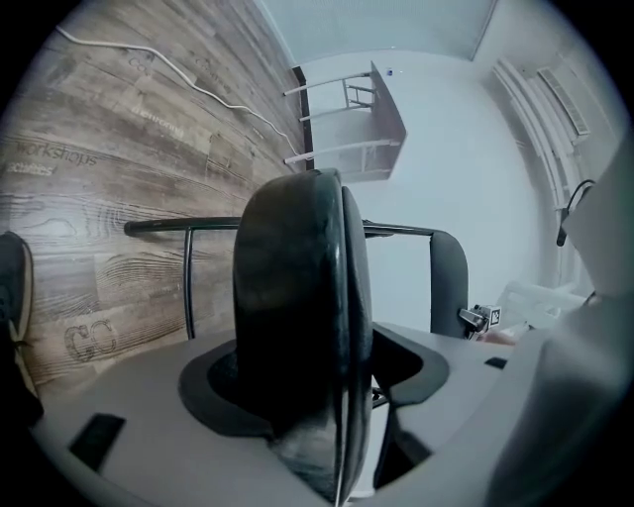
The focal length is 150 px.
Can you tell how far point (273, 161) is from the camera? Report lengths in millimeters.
811 mm
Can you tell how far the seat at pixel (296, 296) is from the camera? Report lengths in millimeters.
69 mm
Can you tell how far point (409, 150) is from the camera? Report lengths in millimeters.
1153 mm
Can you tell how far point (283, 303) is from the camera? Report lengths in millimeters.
70 mm
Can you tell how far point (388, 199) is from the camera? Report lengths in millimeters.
1243 mm
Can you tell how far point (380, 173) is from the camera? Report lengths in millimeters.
1247 mm
